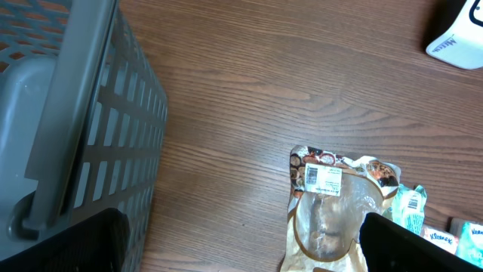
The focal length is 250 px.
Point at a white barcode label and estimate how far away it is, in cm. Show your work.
Pixel: (322, 176)
Opposite edges: (304, 176), (340, 182)
Size in pixels = sqrt((340 - 304)^2 + (182 - 176)^2) = 36 px
Actual size ≈ 4.8 cm
Distance from the camera = focal length * actual size / size in pixels = 250 * 4.8 / 36 = 33.3 cm
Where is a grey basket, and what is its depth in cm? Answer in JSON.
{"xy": [84, 106], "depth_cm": 10.0}
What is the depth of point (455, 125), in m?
0.387
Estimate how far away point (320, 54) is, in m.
0.394
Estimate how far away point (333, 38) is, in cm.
39.6
